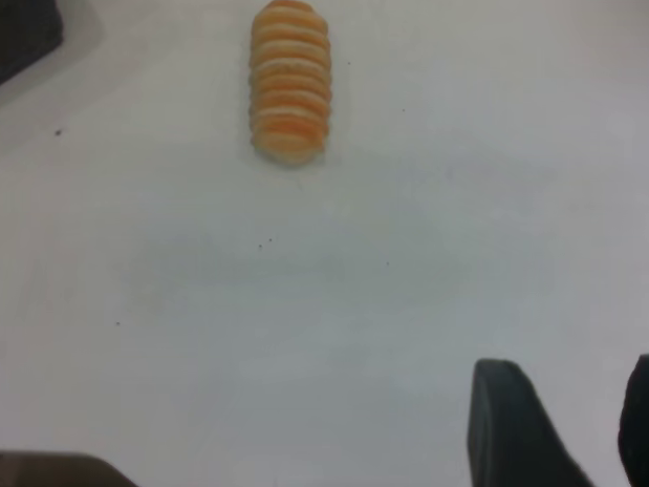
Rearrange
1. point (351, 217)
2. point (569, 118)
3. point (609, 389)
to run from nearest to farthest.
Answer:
point (609, 389) < point (351, 217) < point (569, 118)

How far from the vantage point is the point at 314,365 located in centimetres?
43.1

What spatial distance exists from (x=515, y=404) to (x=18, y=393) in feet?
1.317

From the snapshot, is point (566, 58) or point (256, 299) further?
point (566, 58)

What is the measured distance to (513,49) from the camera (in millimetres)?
552

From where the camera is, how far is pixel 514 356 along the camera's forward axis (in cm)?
43.5

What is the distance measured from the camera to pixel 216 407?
41.9 cm

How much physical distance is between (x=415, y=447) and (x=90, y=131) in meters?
0.347

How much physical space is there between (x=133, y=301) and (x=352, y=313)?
0.155 metres

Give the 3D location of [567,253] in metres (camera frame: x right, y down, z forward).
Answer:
(0.176, 0.007, 0.469)

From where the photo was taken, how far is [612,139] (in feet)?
1.680

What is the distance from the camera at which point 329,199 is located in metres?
0.488

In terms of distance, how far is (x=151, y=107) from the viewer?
1.724 feet

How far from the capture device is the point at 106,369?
1.411 ft

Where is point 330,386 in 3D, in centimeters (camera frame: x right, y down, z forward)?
(0.4, 9.6, 42.5)

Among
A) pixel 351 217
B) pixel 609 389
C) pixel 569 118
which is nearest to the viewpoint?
pixel 609 389

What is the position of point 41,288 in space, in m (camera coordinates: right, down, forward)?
(-0.202, 0.032, 0.456)

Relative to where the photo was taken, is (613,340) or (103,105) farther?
(103,105)

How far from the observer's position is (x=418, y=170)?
0.500m

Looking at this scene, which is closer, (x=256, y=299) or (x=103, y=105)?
(x=256, y=299)

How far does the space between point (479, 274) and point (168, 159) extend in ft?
0.836

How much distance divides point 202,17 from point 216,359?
0.312 metres

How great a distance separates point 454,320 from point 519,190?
12.0cm
